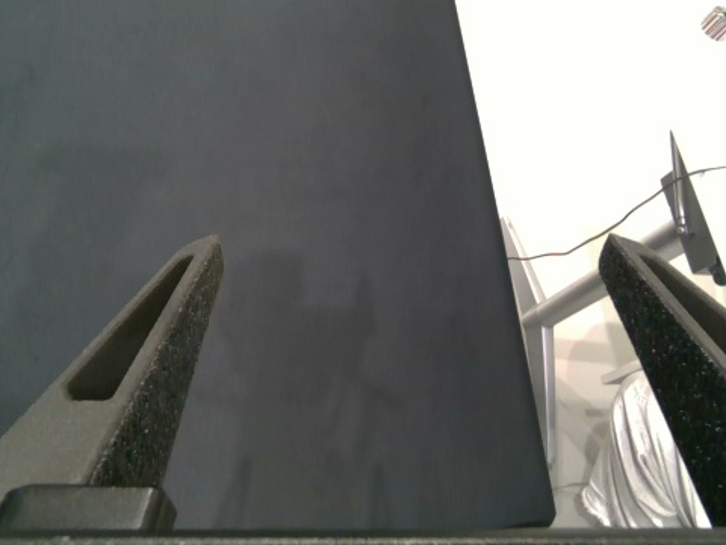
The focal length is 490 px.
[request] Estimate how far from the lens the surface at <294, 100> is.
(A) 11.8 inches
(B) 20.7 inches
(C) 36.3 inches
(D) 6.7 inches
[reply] B
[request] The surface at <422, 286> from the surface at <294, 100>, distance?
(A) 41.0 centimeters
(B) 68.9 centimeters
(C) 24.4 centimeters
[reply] C
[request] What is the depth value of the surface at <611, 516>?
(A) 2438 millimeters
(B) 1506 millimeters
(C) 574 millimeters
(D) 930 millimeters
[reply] D
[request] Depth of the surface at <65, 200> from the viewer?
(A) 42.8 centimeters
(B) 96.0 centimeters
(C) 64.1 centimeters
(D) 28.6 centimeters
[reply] A
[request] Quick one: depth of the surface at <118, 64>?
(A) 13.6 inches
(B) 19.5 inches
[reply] B
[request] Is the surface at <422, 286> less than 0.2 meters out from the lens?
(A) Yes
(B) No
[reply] B
